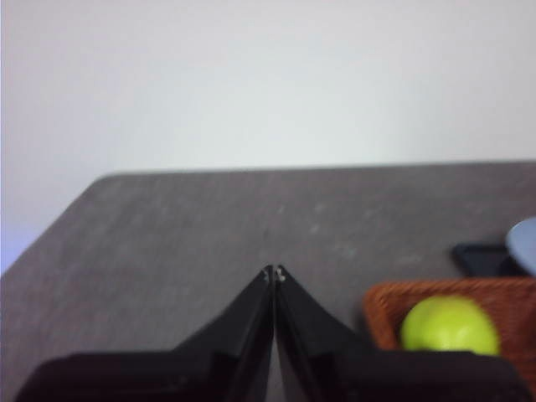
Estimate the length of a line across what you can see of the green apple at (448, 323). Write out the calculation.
Real size ≈ 7.2 cm
Edge pixels: (403, 321), (494, 326)
Size in the image = √((494 - 403)² + (326 - 321)²) = 91 px
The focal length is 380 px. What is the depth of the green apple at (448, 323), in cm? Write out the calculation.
Distance from the camera = focal length × real size / size in the image = 380 × 7.2 / 91 = 30.1 cm
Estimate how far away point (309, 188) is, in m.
0.723
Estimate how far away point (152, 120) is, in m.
0.746
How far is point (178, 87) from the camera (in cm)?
72.3
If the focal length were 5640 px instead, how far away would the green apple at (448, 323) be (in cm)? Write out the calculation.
Distance from the camera = focal length × real size / size in the image = 5640 × 7.2 / 91 = 446.2 cm
